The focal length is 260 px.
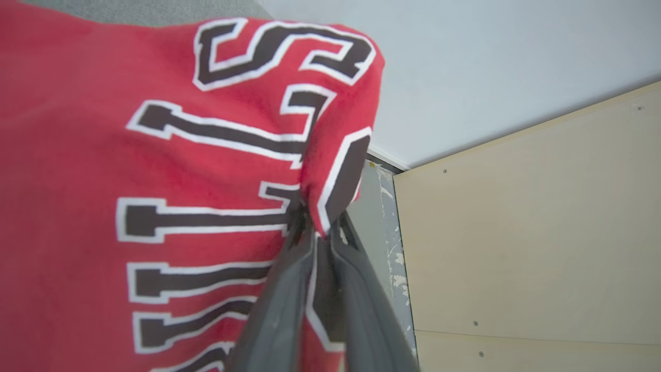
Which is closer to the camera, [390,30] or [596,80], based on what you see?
[390,30]

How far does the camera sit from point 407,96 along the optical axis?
0.61 metres

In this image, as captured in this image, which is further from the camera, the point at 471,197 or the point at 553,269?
the point at 471,197

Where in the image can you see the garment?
(104,154)

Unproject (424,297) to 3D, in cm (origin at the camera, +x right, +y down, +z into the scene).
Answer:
(21.8, 21.6, 58.7)

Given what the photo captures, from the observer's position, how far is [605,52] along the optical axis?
1.570 ft

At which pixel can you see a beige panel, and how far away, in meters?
(517,233), 0.592 meters

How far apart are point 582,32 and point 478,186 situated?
38.9cm

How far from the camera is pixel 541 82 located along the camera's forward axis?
569 millimetres

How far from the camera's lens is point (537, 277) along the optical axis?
0.51m

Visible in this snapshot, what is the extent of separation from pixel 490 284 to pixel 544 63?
492 millimetres

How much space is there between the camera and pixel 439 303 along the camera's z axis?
1.905 ft

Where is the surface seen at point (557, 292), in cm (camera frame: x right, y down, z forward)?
(44.0, 17.1, 47.4)

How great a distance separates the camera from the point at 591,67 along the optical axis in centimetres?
52.3

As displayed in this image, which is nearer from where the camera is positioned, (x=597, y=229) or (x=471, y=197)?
(x=597, y=229)

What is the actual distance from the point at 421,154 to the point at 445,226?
12.45 inches

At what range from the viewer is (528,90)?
0.59m

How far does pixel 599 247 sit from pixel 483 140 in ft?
1.46

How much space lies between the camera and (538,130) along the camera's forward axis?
2.082 ft
